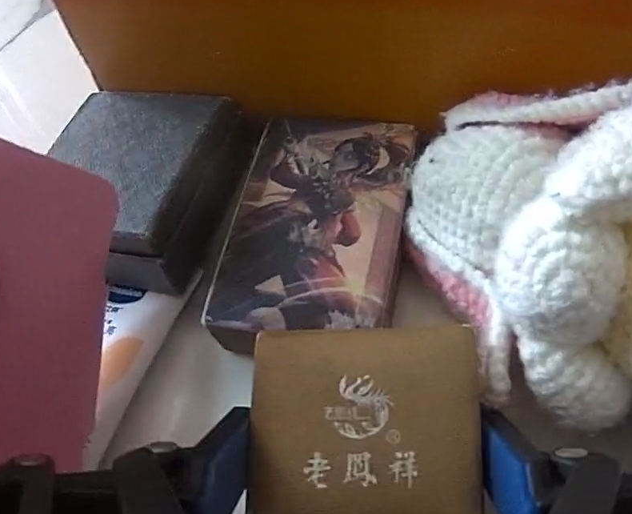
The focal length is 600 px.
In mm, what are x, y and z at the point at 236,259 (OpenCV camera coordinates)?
(-26, 1, 198)

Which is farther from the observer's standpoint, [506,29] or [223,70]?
[223,70]

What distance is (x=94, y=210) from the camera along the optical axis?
0.499 ft

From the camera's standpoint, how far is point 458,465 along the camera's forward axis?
114 mm

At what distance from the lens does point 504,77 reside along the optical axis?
179 millimetres

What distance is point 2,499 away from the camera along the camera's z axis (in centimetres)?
7.6

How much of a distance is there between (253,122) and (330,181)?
47 millimetres

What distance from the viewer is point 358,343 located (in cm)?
12.9

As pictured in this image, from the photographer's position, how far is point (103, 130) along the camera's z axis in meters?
0.22

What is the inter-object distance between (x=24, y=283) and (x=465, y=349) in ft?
0.34

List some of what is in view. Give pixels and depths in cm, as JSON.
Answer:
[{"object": "brown gift box", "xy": [365, 437], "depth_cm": 11.9}, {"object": "illustrated card box", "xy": [318, 229], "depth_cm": 19.8}, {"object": "black box", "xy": [155, 173], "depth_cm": 20.5}]

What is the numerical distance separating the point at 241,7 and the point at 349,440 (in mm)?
139

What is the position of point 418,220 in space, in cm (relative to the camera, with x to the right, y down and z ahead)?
(3.3, -1.2, 19.0)

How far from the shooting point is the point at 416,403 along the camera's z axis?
12.1 centimetres

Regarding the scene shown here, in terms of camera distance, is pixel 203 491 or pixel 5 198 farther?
pixel 5 198

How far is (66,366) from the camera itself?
0.477 ft

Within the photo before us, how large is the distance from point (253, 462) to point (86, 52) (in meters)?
0.18

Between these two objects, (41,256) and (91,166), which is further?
(91,166)
